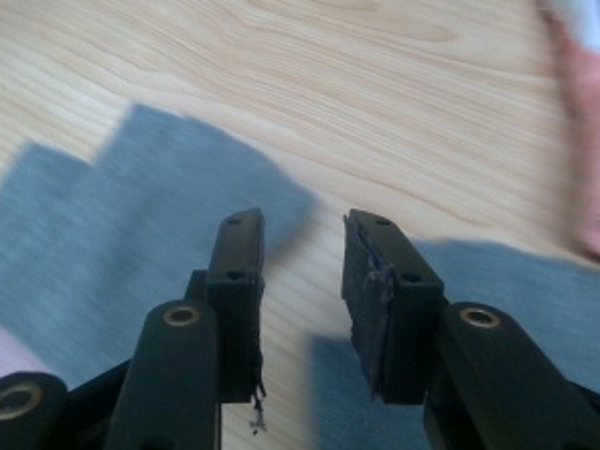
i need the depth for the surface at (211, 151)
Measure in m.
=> Approximately 0.173 m.
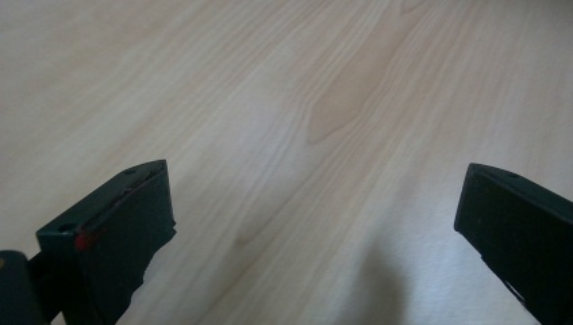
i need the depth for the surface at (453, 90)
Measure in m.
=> Approximately 0.165 m.
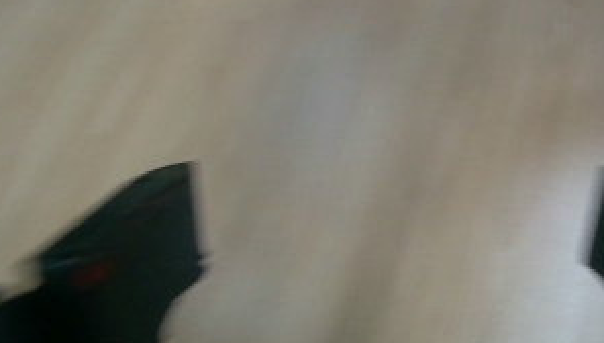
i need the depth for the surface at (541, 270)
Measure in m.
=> Approximately 0.233 m.
